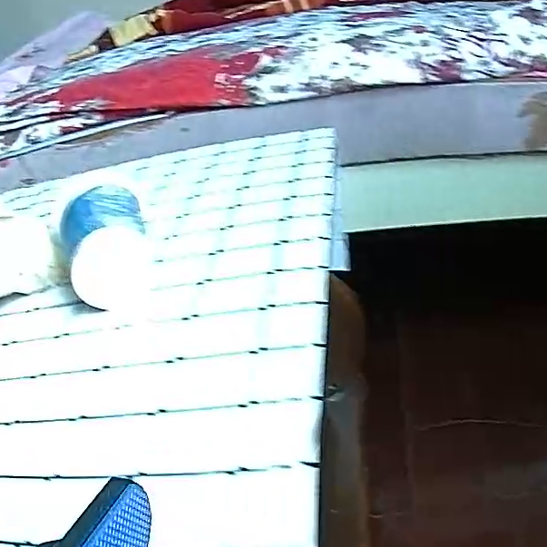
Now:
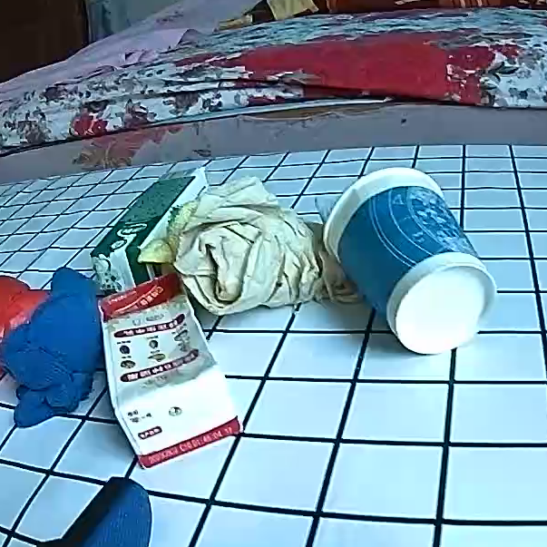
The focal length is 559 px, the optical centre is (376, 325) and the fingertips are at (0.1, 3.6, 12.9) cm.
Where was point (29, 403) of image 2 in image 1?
out of view
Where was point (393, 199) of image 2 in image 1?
[87, 196]
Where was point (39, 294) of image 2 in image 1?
out of view
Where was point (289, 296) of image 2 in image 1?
[35, 283]
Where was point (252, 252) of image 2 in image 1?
out of view
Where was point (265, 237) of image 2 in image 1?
[3, 239]
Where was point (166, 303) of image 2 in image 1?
out of view
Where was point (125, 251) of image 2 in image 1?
out of view
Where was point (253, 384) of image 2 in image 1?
[2, 348]
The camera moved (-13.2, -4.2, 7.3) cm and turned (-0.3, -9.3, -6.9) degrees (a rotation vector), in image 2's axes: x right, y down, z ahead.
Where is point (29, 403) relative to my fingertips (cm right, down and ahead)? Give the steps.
In image 1: out of view, so can't triangulate
Depth by eye ≈ 24.8 cm
Right of the camera ≈ -18.1 cm
Down from the camera ≈ 4.0 cm
From the fingertips = (right, down, depth) - fingertips = (-18.1, 4.0, 24.8) - (0.1, 3.6, 12.9) = (-18.2, 0.4, 11.9) cm
Would closing now pinch that exact spot? no
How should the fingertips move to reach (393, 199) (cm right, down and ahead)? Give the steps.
In image 1: (87, 196)
Lens distortion: too large to triangulate
Depth by eye ≈ 27.5 cm
Right of the camera ≈ 0.8 cm
Down from the camera ≈ -6.4 cm
From the fingertips = (right, down, depth) - fingertips = (0.8, -6.4, 27.5) - (0.1, 3.6, 12.9) = (0.7, -10.0, 14.6) cm
Would closing now pinch that exact spot? no
